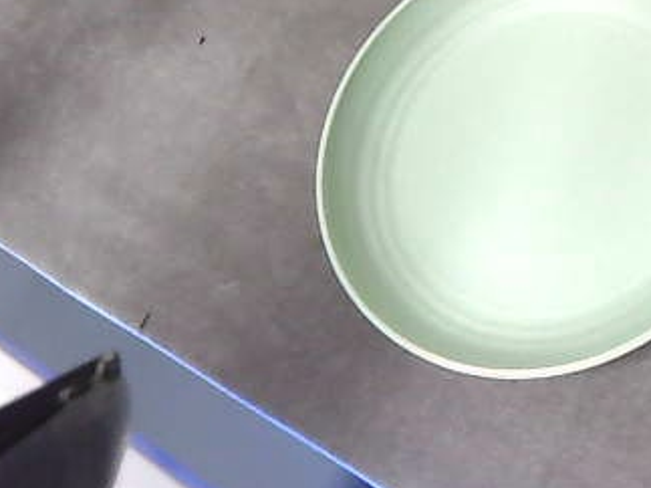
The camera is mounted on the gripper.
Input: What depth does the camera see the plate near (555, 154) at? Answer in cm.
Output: 38.5 cm
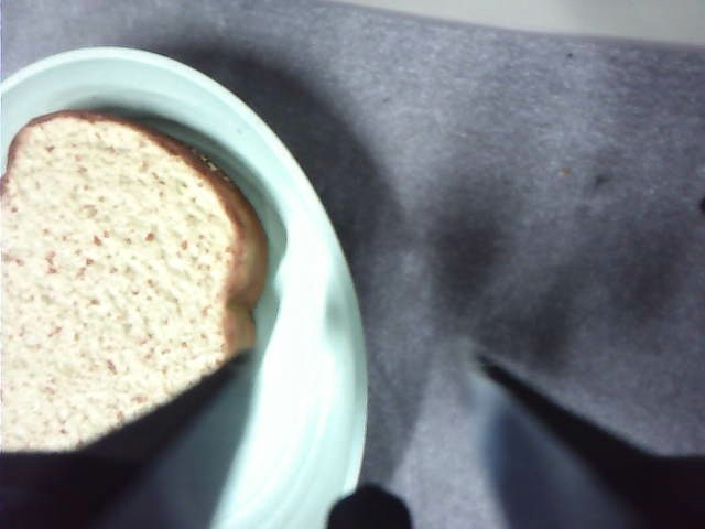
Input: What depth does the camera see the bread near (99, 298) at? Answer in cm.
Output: 16.2 cm
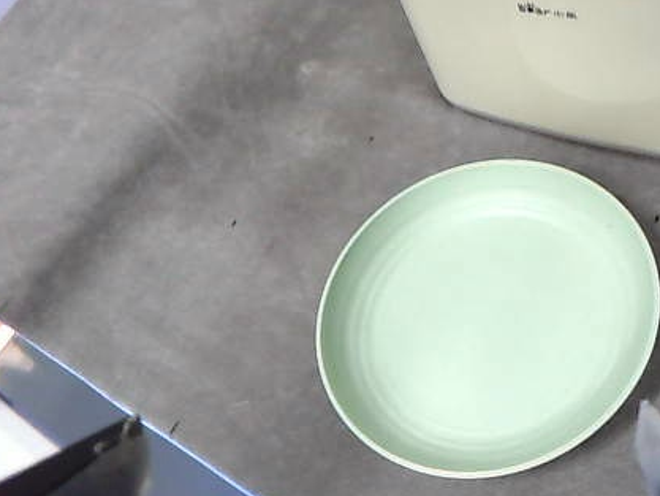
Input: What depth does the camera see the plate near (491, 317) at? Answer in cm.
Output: 41.6 cm
